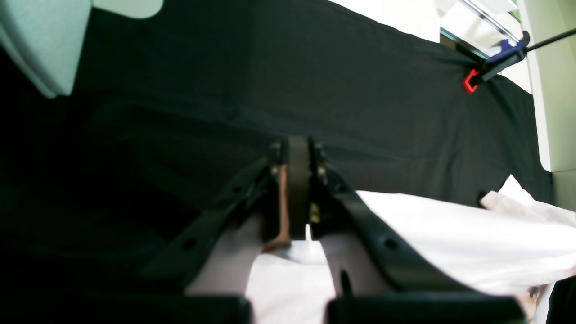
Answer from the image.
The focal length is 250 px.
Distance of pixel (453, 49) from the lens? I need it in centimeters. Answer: about 47.7 cm
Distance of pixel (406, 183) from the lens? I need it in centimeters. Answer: about 38.1 cm
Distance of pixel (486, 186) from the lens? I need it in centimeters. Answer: about 45.5 cm
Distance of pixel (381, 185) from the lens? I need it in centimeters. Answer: about 36.1 cm
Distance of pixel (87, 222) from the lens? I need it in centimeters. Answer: about 21.5 cm
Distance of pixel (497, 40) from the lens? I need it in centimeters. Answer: about 52.4 cm
